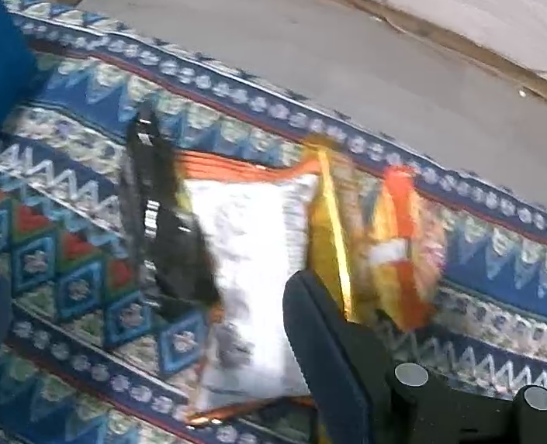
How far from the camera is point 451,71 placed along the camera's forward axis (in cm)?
84.0

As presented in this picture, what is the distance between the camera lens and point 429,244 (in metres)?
0.261

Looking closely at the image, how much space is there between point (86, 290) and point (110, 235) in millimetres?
39

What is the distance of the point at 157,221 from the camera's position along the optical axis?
225mm

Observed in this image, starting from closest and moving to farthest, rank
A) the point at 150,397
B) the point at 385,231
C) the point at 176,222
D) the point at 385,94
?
the point at 176,222 → the point at 385,231 → the point at 150,397 → the point at 385,94

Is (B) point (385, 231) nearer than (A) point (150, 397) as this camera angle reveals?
Yes

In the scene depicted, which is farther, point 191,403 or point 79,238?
point 79,238

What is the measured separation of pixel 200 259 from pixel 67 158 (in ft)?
0.431

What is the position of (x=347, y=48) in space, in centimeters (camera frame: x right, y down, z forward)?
(14.7, -30.8, 83.3)

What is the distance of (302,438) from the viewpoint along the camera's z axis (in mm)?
285

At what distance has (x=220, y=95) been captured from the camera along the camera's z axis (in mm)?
323

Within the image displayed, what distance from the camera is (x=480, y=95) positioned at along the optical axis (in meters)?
0.832

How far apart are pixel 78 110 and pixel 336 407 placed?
11.32 inches

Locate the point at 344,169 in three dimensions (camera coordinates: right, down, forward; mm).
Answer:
(45, -32, 299)

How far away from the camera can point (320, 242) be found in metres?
0.279

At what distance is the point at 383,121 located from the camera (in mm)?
796

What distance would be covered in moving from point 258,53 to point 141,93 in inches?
21.29

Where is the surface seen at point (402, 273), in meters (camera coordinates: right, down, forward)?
(0.067, 0.028, 0.242)

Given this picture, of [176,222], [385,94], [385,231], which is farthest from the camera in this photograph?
[385,94]

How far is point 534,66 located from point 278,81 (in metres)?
0.519

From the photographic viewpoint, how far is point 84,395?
26.7cm

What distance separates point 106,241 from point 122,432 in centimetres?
12.5
